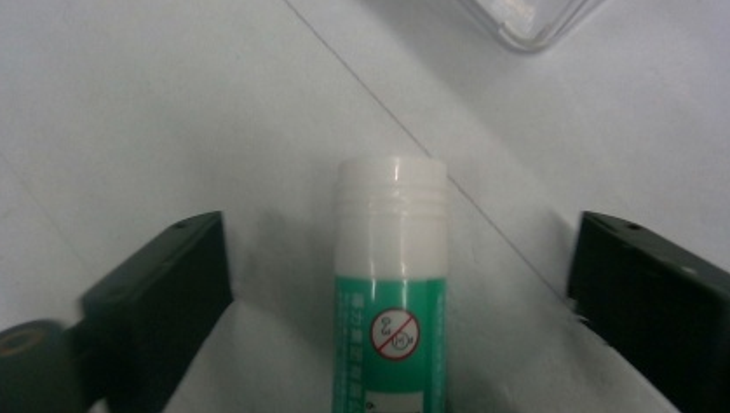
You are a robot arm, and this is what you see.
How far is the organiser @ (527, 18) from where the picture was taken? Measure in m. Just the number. 0.107
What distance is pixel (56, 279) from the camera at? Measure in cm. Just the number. 10.5
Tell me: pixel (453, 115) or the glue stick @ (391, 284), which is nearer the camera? glue stick @ (391, 284)
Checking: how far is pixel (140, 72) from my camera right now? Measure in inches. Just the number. 4.3
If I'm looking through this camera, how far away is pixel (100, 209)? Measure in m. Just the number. 0.107
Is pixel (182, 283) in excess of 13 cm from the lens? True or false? False.
